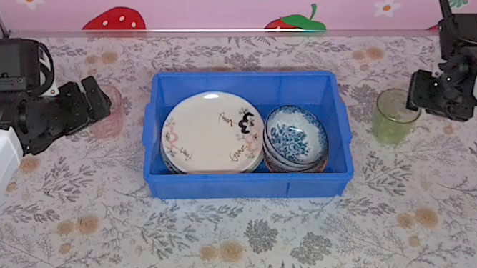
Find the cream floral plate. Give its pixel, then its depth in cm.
(204, 133), 102.2 cm
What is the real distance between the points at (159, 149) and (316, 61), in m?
0.423
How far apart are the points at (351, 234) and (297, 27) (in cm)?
53.8
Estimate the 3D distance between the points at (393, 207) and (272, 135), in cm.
26.5
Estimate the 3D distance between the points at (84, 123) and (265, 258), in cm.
40.0
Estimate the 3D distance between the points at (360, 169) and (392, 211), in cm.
9.8
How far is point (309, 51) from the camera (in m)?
1.210
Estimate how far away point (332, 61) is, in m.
1.199
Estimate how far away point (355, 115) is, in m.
1.096
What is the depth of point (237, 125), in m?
1.030
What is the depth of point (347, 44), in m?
1.228
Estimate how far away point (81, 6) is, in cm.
121.3
